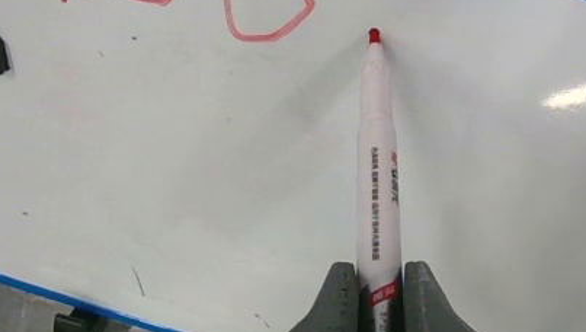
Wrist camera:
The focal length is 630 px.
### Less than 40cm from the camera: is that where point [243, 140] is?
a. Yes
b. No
a

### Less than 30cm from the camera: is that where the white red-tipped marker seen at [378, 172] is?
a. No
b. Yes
b

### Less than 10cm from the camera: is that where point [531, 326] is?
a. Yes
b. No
b

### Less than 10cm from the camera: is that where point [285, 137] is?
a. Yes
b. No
b

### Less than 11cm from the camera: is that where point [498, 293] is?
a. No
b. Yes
a

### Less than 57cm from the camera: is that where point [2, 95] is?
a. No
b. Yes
b

